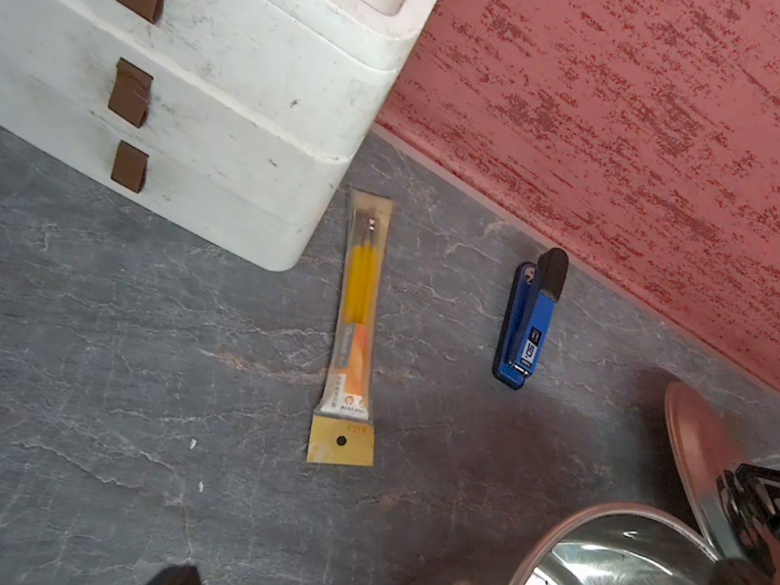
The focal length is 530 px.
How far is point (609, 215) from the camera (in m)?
0.663
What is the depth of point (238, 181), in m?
0.381
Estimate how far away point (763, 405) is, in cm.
77.7
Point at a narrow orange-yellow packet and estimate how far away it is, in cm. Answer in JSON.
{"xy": [353, 329], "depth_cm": 46.5}
